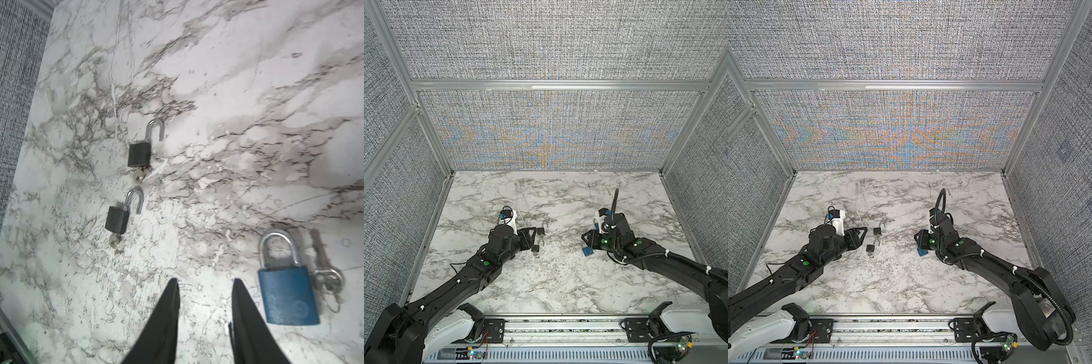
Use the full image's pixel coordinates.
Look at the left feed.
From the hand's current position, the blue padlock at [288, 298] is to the right.
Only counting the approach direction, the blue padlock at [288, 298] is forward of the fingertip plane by three centimetres.
